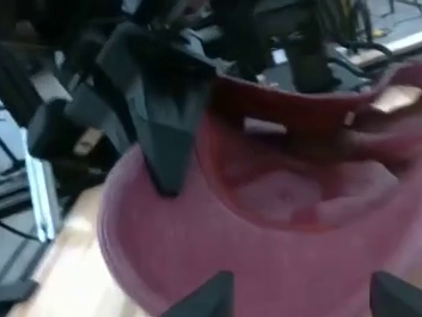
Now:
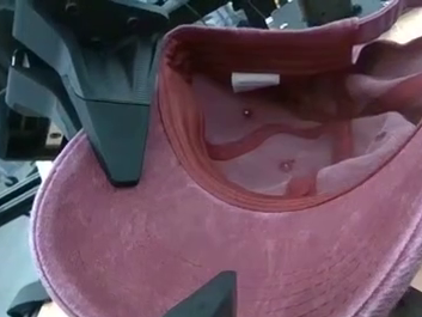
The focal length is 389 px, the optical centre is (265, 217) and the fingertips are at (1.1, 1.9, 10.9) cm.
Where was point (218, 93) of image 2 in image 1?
[228, 131]
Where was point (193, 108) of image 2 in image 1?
[216, 140]
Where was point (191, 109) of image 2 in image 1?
[216, 141]
